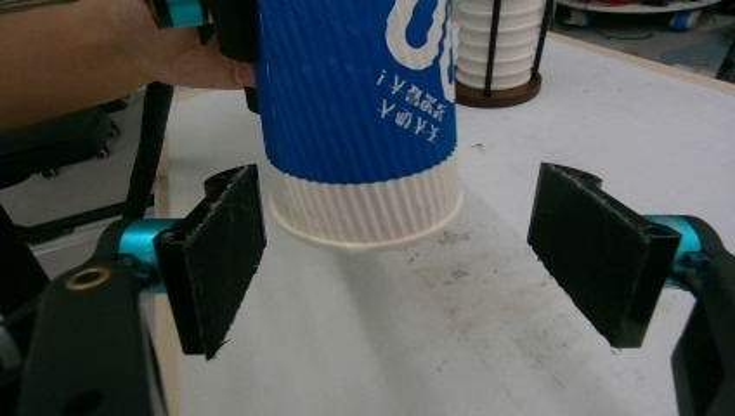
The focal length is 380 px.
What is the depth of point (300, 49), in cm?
9.5
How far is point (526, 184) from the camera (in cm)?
28.0
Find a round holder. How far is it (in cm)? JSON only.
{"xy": [501, 99], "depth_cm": 37.0}
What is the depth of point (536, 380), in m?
0.172
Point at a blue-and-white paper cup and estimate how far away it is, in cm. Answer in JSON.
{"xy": [356, 68], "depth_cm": 9.4}
